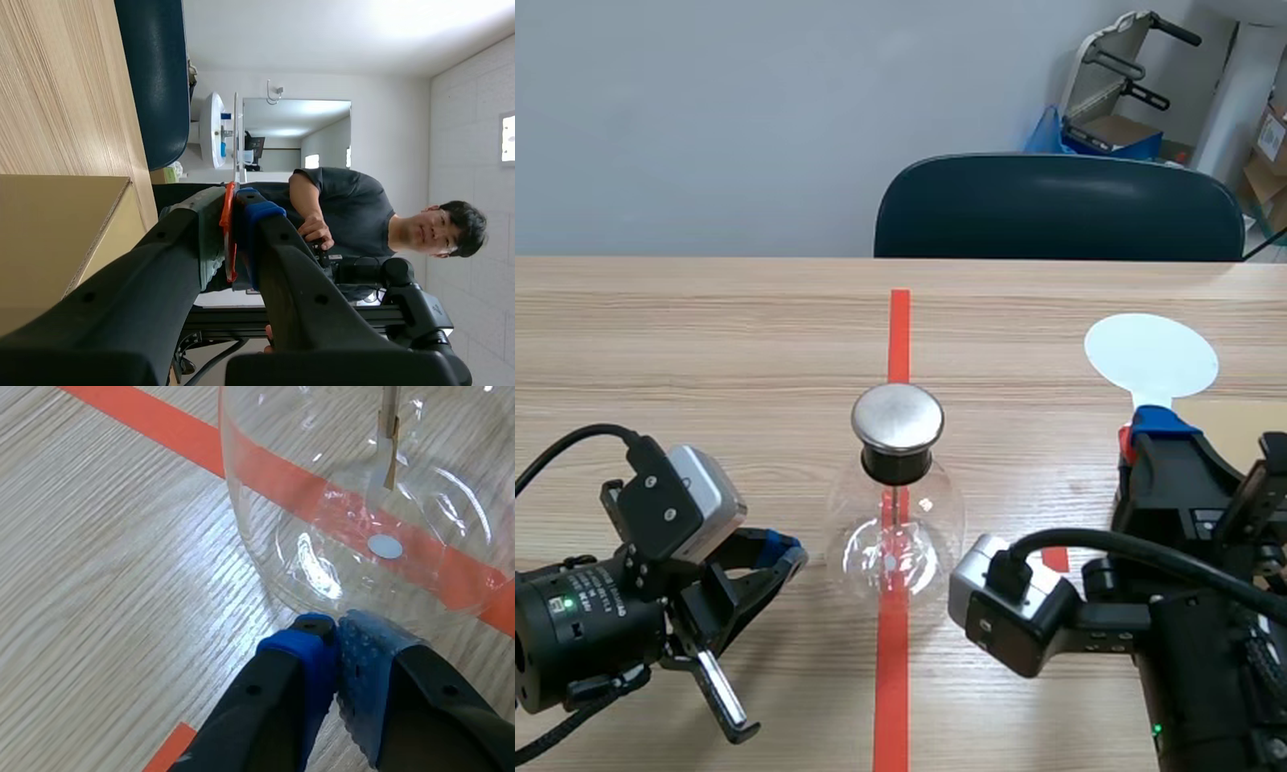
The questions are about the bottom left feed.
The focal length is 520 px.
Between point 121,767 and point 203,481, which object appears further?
point 203,481

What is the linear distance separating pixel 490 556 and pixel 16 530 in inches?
7.15

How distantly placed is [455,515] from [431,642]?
0.209ft

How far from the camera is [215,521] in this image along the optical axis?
200 millimetres

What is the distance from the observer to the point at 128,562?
0.647ft

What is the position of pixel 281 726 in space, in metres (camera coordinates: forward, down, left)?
(0.109, 0.032, -0.005)

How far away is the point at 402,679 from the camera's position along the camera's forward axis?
115 millimetres

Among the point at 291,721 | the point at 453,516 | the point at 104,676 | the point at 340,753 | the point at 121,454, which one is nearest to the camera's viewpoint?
the point at 291,721

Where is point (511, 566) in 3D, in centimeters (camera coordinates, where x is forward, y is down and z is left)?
(16.8, -0.4, -8.5)

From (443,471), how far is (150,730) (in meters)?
0.143

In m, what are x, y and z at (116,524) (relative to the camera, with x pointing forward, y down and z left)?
(0.208, -0.021, 0.055)

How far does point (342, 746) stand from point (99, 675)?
0.274 feet

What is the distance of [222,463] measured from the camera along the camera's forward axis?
21.7 cm

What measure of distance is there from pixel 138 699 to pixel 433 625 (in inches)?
3.84

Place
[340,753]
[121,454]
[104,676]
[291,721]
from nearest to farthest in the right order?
[291,721] < [340,753] < [104,676] < [121,454]

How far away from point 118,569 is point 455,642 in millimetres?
122

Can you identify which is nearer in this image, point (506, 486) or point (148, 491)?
point (506, 486)

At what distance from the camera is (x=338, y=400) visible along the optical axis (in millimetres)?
226

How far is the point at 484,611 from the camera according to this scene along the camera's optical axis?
0.161 m

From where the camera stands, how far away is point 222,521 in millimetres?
200

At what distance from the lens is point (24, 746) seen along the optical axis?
0.165 meters

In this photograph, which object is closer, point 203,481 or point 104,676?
point 104,676

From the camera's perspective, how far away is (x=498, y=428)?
201 mm
